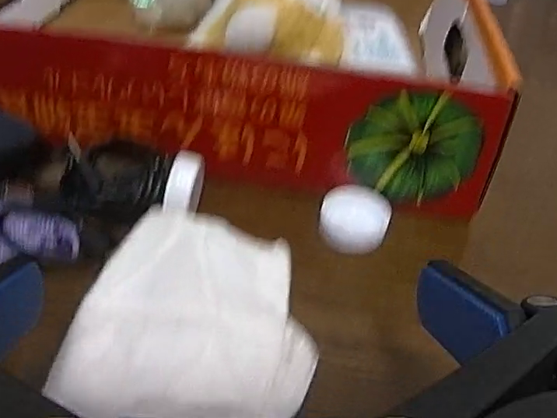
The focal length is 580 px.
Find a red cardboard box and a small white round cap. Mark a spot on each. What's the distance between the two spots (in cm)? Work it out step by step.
Red cardboard box: at (64, 58), depth ≈ 25.2 cm
Small white round cap: at (353, 212), depth ≈ 24.0 cm
Gap across the image ≈ 14.3 cm
Depth gap = 25.2 - 24.0 = 1.2 cm
Straight-line distance = √(gap across the image² + depth gap²) = √(14.3² + 1.2²) = 14.4 cm
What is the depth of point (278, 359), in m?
0.17
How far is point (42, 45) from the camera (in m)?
0.25
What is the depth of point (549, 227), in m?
0.25
